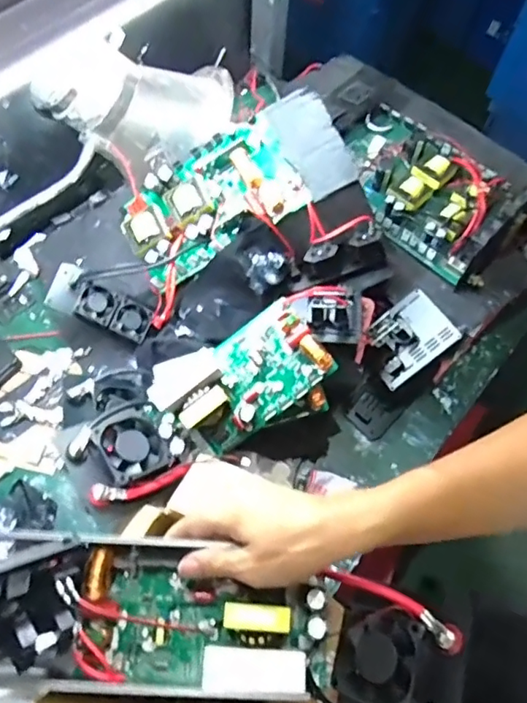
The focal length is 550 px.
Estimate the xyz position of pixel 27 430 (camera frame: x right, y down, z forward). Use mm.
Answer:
(-276, 92, 638)

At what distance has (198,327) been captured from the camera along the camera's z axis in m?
0.635

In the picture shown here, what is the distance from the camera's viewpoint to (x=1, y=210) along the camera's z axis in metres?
0.697

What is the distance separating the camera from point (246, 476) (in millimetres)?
512

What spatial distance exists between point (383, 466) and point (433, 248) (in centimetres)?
28.5

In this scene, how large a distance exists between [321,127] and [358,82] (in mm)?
241

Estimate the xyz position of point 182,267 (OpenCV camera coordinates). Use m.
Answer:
(-0.095, -0.099, 0.641)

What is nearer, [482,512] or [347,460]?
[482,512]

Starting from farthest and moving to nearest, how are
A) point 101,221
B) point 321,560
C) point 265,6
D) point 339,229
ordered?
point 265,6, point 101,221, point 339,229, point 321,560

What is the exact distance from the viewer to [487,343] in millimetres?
724

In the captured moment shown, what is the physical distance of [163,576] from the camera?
43.9 centimetres

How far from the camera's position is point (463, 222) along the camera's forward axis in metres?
0.703

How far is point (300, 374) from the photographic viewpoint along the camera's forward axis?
1.878ft

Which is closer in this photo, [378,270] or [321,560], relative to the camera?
[321,560]

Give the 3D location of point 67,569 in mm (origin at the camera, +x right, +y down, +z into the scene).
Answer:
(-140, 155, 389)

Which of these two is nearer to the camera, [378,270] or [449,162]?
[378,270]

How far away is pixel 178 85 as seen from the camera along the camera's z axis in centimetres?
68.9

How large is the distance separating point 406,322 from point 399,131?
35.7 cm

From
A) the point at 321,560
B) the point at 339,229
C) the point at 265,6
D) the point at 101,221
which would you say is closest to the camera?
the point at 321,560

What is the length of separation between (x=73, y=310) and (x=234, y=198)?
22.7 centimetres

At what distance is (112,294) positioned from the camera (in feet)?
2.050

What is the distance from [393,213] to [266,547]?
50.4 cm

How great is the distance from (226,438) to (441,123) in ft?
1.996
